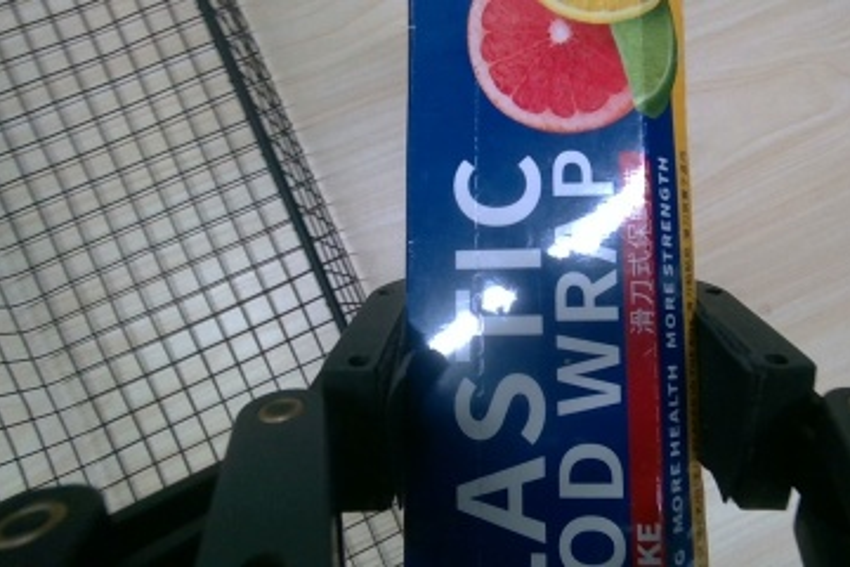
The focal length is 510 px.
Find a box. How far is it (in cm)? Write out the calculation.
Pixel: (553, 473)
Edge pixels: (407, 283), (692, 283)
Span in pixels = 692 - 407 = 285 px
Physical span ≈ 4.2 cm
Distance from the camera = focal length * physical span / span in pixels = 510 * 4.2 / 285 = 7.5 cm
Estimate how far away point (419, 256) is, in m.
0.07
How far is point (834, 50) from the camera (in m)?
0.26
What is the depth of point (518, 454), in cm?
7.0
